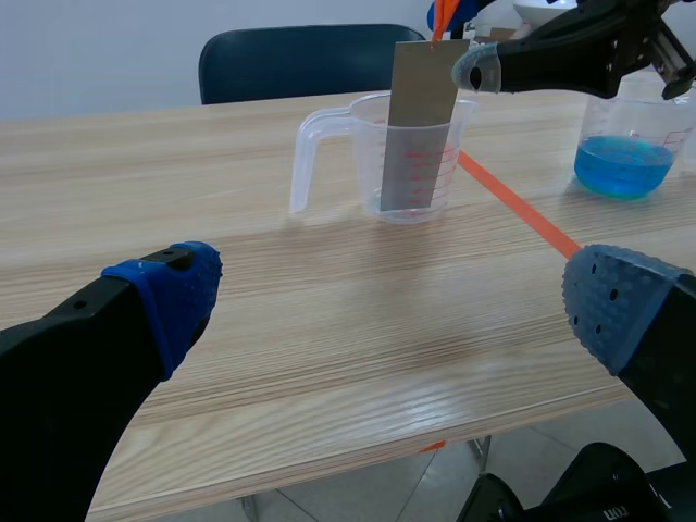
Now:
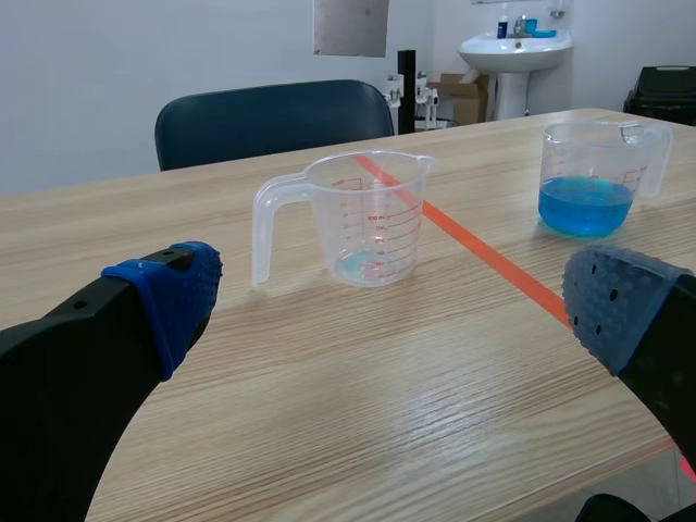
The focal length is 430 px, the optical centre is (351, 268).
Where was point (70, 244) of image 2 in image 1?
[120, 164]
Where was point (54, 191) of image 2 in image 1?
[104, 116]
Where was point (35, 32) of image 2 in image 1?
out of view
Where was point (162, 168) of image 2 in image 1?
[204, 101]
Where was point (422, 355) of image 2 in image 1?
[444, 286]
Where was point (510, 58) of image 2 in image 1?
[568, 13]
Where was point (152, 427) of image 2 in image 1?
hidden
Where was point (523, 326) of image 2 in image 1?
[543, 271]
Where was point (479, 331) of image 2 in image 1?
[500, 271]
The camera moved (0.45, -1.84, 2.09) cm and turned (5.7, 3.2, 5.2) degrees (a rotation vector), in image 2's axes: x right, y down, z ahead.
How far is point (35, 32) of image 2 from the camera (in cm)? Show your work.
Match in image 1: out of view, so can't triangulate
Estimated depth ≈ 110.4 cm
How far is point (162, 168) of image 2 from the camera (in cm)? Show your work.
Match in image 1: (204, 101)
Lens distortion: small
With the camera's turn undone = (204, 101) rotated by (-5.7, -3.2, -5.2) degrees = (169, 160)
Parallax in y = 160 − 168 = -8 px, too small to triangulate
Estimated depth ≈ 72.8 cm
